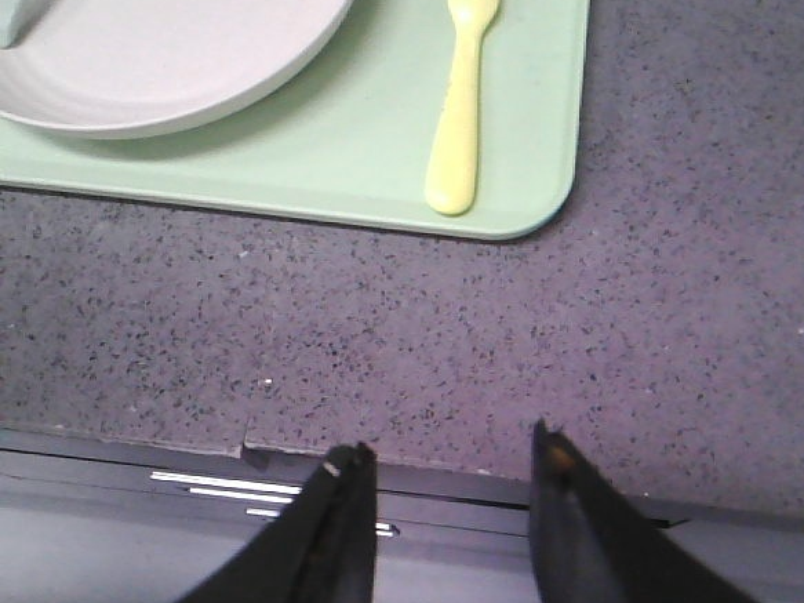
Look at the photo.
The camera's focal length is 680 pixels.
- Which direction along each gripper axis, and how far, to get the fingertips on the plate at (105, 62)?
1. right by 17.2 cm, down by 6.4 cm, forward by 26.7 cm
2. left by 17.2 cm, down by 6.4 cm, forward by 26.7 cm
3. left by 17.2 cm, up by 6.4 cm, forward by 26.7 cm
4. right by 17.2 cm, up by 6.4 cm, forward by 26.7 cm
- 3.
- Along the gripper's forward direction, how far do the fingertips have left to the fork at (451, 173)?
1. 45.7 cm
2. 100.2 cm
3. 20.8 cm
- 3.
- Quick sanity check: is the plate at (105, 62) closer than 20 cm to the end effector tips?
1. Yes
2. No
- 2.
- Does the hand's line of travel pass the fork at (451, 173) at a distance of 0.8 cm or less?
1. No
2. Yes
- 1.
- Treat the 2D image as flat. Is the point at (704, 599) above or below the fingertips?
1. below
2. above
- 1.
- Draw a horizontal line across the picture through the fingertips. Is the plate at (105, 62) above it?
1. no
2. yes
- 2.
